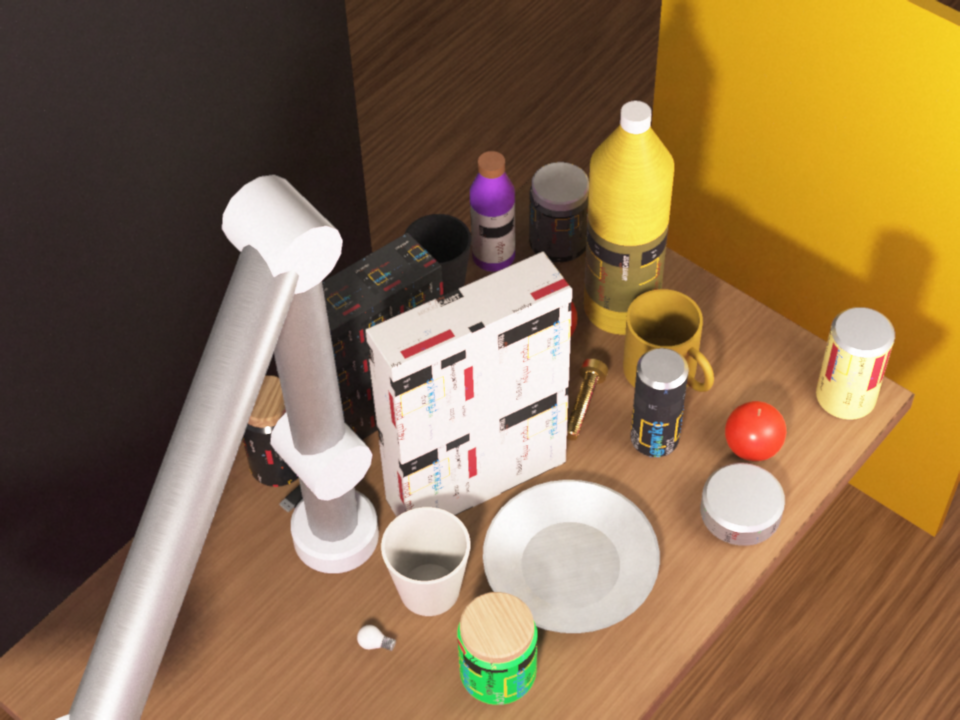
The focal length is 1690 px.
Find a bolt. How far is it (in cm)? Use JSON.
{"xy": [591, 379], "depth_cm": 186.4}
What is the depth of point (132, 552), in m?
1.303
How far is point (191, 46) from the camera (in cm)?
196.0
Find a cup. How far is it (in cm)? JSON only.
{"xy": [426, 558], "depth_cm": 174.1}
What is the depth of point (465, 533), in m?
1.671
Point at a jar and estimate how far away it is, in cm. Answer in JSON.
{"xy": [497, 648], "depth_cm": 158.0}
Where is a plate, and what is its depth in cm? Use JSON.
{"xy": [572, 555], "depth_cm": 175.1}
